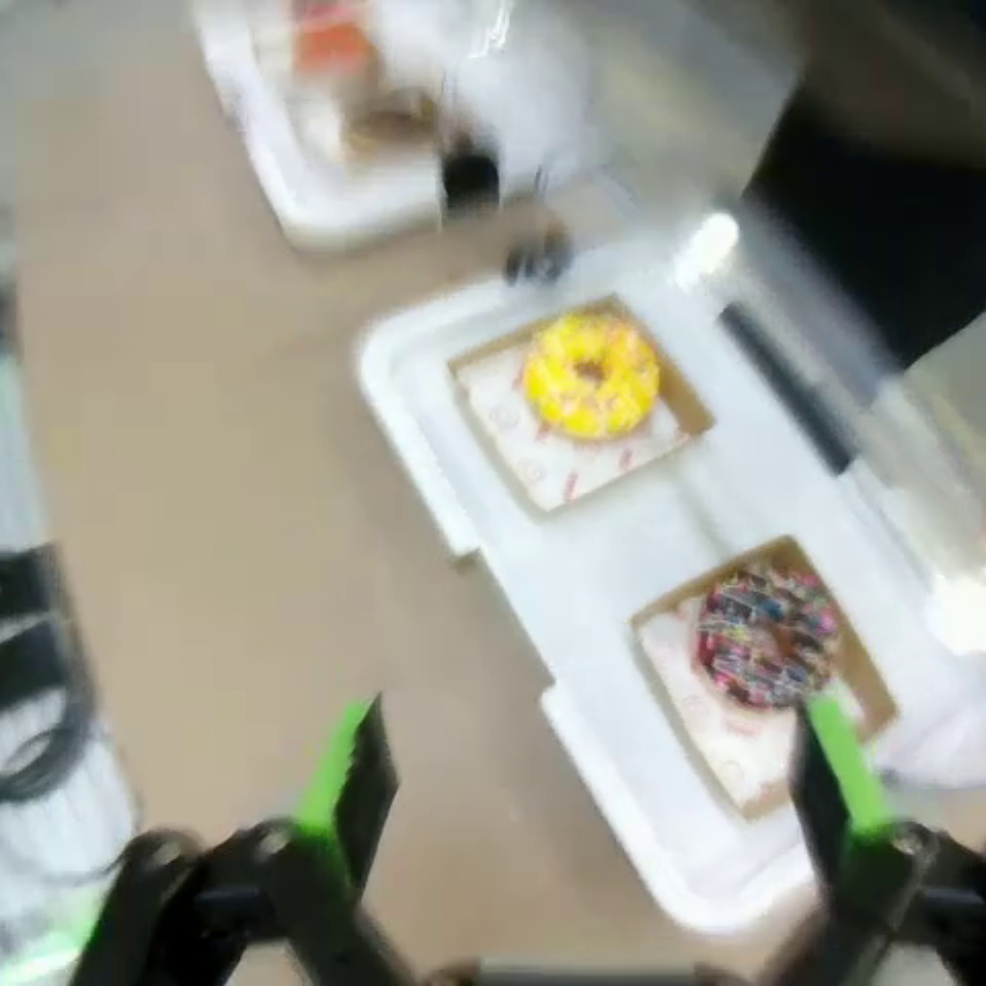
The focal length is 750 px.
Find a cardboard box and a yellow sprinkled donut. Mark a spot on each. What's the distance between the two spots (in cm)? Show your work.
Cardboard box: at (549, 467), depth: about 50.3 cm
Yellow sprinkled donut: at (590, 368), depth: about 50.9 cm
Gap across the image: about 7.4 cm
Depth gap = 50.9 - 50.3 = 0.6 cm
Total distance = sqrt(gap across the image^2 + depth gap^2) = sqrt(7.4^2 + 0.6^2) = 7.4 cm
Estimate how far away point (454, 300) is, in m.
0.524
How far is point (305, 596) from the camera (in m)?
0.450
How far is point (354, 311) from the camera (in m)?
0.542
